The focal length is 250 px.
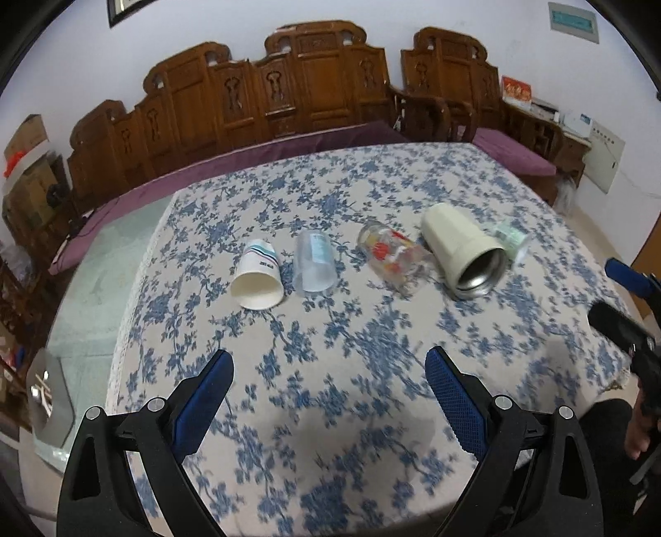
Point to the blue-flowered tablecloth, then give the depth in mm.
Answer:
[331,372], 278 mm

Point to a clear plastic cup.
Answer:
(314, 264)

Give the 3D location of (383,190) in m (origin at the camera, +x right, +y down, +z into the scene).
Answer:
(0.114, -0.192, 0.508)

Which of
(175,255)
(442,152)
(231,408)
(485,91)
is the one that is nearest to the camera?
(231,408)

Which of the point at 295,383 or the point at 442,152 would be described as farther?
the point at 442,152

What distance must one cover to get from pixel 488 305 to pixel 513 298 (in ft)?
0.165

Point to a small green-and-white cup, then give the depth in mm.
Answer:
(512, 240), 321 mm

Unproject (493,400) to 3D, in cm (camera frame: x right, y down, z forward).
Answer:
(5.8, 4.3, 7.0)

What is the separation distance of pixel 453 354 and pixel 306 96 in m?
1.316

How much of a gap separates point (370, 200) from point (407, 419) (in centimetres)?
39.9

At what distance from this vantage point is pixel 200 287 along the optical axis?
0.382m

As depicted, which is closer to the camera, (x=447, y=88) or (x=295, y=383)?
(x=295, y=383)

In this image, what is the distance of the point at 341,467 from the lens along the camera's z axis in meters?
0.207

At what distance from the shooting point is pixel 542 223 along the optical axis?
412 mm

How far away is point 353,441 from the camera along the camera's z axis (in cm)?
22.4

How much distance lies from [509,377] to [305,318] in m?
0.277

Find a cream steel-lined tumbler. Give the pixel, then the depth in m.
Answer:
(463, 248), 0.278 m

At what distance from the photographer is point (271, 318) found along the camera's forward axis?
13.12 inches

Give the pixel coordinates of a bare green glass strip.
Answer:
(95, 298)

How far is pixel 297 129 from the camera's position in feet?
3.740

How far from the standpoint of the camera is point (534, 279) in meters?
0.325

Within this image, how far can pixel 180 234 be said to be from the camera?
0.489m

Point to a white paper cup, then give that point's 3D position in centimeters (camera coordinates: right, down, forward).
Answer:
[258,281], at (-9.0, 0.1, 31.2)
